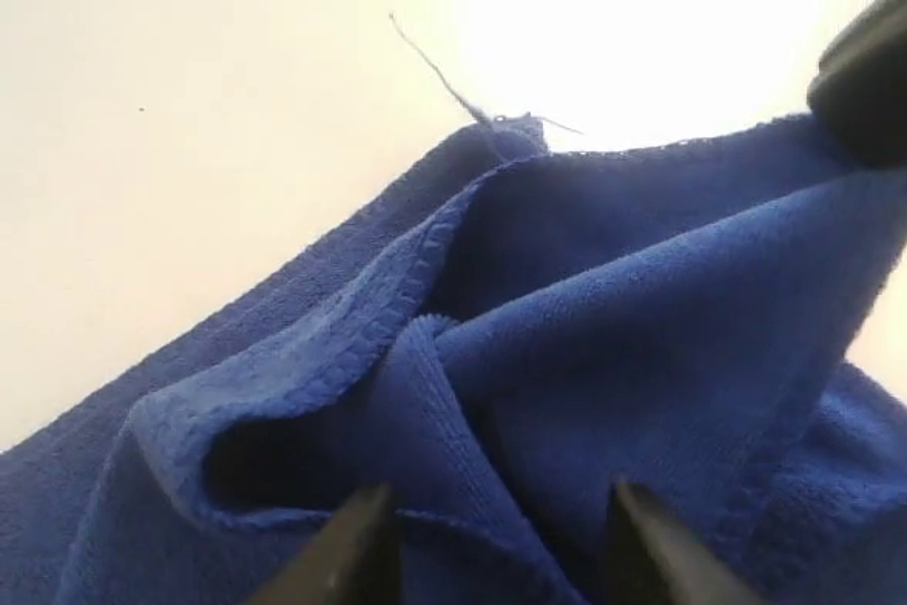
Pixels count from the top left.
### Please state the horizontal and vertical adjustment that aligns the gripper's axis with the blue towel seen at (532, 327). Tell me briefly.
Go 0.3 in to the right and 0.8 in up.

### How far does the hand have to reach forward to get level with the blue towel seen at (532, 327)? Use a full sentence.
Projected onto the approach axis, the distance from the fingertips to the blue towel seen at (532, 327) comes to 1.6 in.

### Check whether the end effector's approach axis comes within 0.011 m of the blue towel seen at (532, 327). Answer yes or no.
No

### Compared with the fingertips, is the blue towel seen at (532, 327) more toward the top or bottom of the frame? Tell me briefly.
The blue towel seen at (532, 327) is closer to the top edge than the fingertips.

